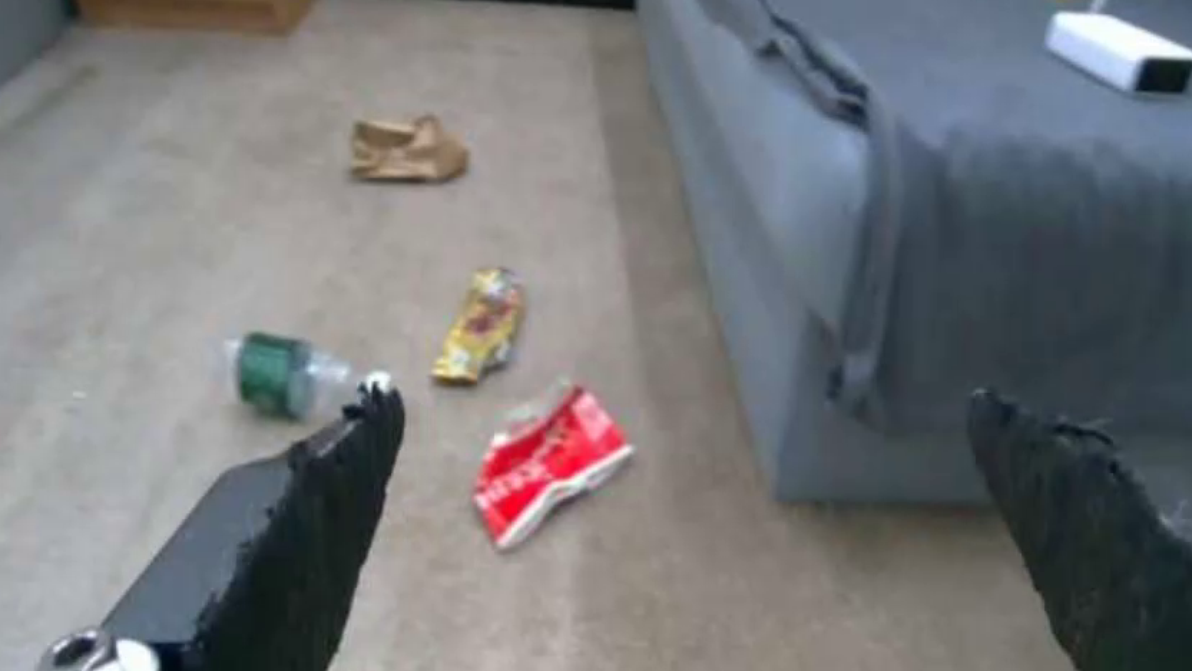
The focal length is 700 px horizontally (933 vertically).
Operator: For this image, determine the depth of the snack wrapper at 562,446.
Robot: 71.1 cm
Operator: Tell me how far it is between the snack wrapper at 562,446 and the bottle at 285,377.
Robot: 28.8 cm
Operator: How long is the snack wrapper at 562,446, measured along its longest visible side?
Robot: 15.5 cm
Operator: If you measured from the camera, would the tan paper at 410,152 or the bottle be closer?
Robot: the bottle
